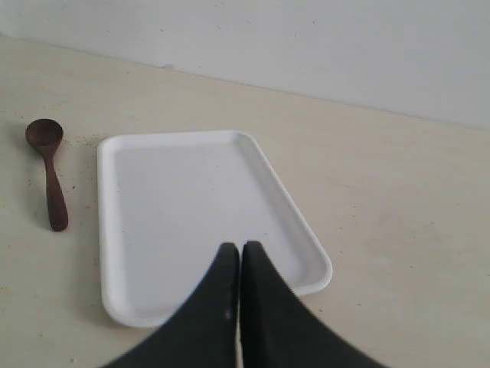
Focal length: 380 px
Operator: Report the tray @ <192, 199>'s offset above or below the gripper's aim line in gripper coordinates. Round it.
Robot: Down 10 centimeters
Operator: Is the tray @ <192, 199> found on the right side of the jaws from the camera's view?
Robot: No
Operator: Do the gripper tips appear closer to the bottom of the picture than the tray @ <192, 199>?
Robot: Yes
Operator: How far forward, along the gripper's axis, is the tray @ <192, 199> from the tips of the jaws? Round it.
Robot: 27 centimeters
